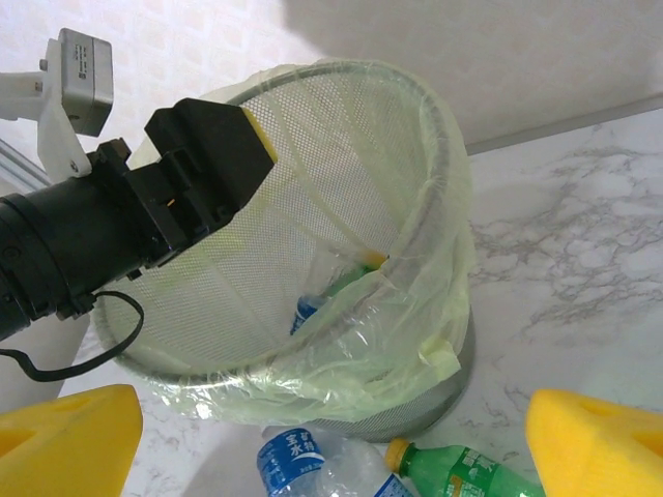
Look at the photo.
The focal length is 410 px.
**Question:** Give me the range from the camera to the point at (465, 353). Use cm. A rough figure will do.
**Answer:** ~39 cm

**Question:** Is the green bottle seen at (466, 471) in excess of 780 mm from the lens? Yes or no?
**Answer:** no

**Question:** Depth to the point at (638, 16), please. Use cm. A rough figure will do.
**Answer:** ~45 cm

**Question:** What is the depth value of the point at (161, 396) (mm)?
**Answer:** ~211 mm

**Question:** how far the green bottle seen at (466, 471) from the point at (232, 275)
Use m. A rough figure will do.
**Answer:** ~0.28 m

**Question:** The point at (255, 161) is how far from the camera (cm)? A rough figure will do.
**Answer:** ~22 cm

